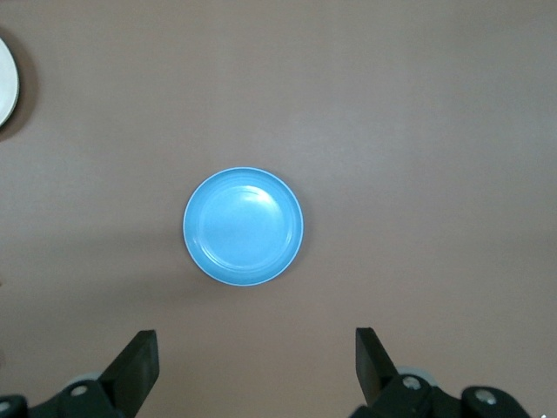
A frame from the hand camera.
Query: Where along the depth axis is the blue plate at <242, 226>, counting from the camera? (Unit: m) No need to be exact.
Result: Close to 0.57 meters.
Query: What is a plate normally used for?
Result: Serving food
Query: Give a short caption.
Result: Blue plate below a robot gripper
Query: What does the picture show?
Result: A round blue plate lies on a plain grey-beige surface, with black gripper fingers at the bottom and part of a white round object at the left edge.
